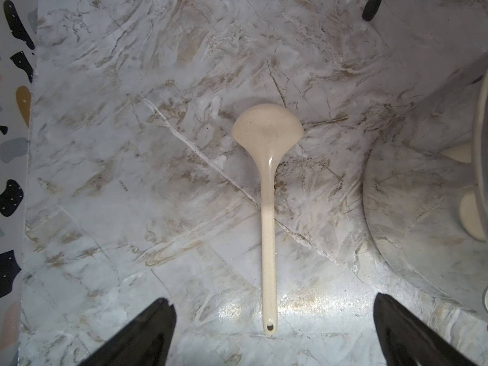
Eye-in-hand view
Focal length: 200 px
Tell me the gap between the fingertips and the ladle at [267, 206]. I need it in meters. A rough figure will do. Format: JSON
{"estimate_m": 0.15}

